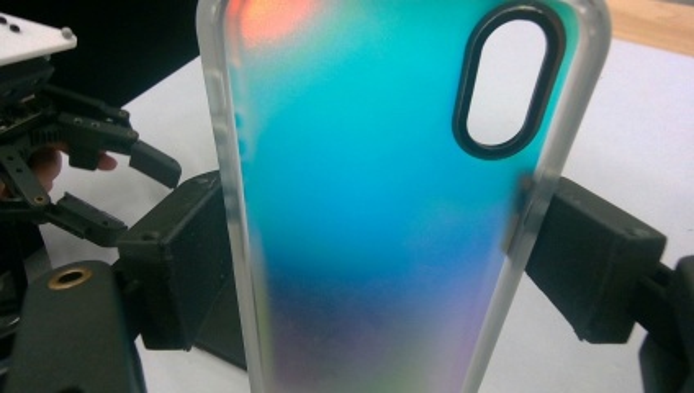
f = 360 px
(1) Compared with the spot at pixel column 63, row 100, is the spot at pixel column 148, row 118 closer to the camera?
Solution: no
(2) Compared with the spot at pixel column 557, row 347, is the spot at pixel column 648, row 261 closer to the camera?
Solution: yes
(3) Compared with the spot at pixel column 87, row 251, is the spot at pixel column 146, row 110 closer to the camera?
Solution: no
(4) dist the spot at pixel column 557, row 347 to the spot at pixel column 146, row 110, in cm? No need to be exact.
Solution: 48 centimeters
